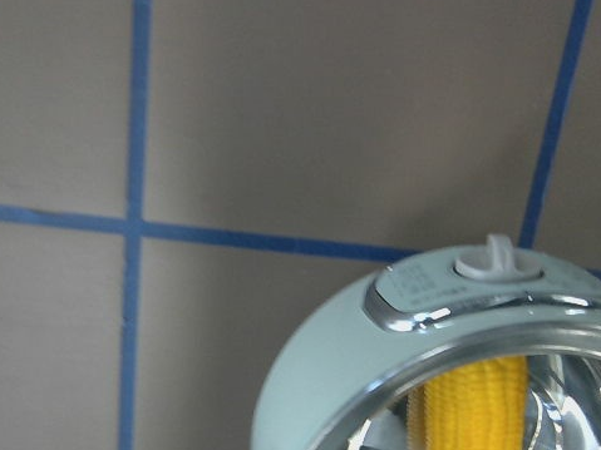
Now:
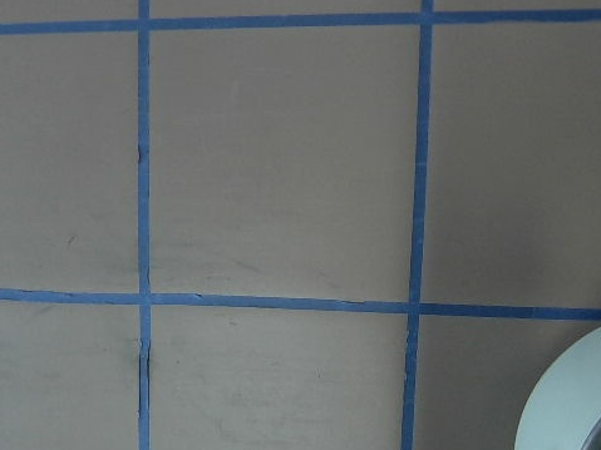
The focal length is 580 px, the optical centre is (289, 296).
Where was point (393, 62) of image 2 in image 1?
out of view
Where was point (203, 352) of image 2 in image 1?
out of view
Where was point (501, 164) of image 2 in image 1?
out of view
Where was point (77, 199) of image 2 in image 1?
out of view
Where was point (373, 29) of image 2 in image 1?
out of view
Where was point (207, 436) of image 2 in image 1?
out of view
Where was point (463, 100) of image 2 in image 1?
out of view
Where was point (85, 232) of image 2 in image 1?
out of view
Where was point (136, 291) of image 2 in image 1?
out of view
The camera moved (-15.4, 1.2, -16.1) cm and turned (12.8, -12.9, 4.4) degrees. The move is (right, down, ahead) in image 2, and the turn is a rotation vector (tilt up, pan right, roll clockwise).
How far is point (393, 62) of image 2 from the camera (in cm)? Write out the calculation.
Match in image 1: out of view, so can't triangulate
Estimated depth ≈ 48.1 cm
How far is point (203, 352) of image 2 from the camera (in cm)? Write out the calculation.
Match in image 1: out of view, so can't triangulate
Estimated depth ≈ 52.8 cm
